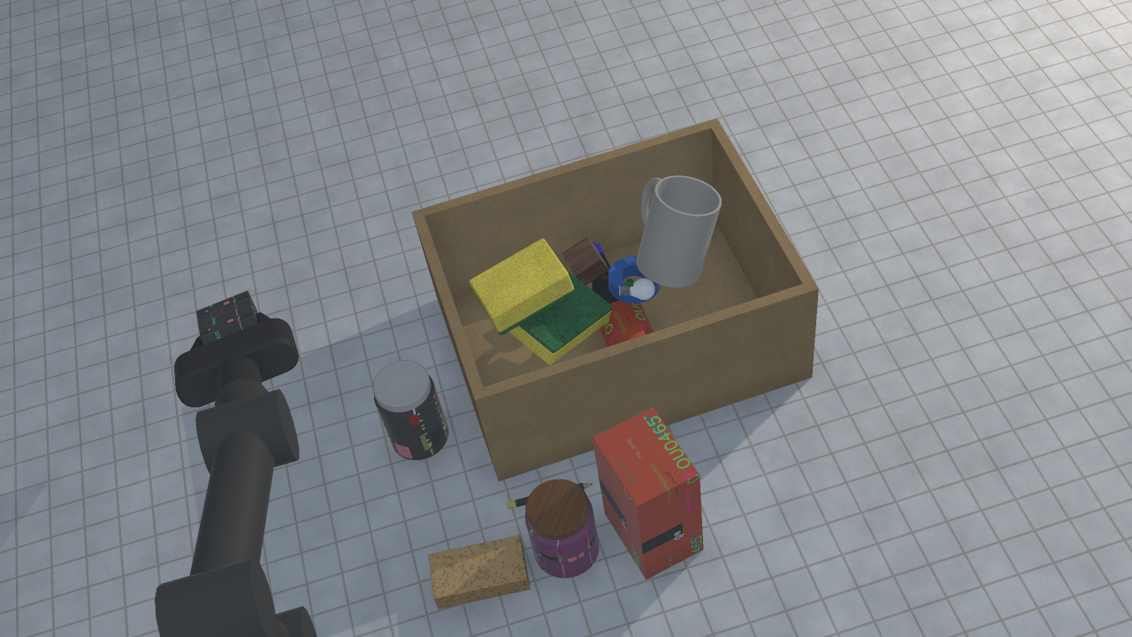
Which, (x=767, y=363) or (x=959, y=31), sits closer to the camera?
(x=767, y=363)

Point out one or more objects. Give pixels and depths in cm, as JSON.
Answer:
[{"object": "jar", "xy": [410, 410], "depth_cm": 145.2}]

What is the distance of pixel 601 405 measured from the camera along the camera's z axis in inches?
57.20

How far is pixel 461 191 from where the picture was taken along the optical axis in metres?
1.807

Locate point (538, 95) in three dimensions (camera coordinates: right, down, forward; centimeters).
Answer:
(-4.2, -33.4, 191.4)

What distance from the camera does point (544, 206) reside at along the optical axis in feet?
5.254

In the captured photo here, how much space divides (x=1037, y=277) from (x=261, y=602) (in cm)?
105.0

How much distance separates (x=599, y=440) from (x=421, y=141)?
2.355 feet

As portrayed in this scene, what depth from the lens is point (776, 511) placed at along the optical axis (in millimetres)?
1439

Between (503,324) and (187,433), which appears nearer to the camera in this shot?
(503,324)

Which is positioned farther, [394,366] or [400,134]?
[400,134]

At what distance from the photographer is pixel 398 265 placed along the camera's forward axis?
1733mm

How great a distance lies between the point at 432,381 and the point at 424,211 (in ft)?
0.711

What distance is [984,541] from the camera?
1389 millimetres

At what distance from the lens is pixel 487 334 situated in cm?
163.8

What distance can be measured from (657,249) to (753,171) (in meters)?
0.327

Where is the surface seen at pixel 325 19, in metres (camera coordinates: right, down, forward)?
(-0.395, -0.489, 2.085)

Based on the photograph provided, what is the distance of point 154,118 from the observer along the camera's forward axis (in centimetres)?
197.7
